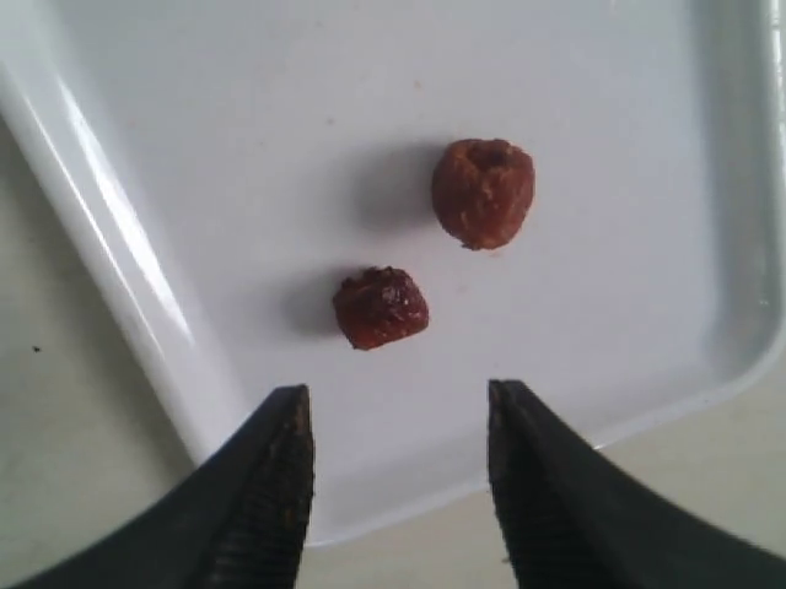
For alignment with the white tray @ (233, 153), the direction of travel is left.
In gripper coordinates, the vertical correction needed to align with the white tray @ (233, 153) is 4.4cm up.
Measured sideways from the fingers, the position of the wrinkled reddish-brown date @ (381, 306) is 0.4cm to the left.
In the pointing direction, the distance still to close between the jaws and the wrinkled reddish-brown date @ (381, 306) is 4.7cm.
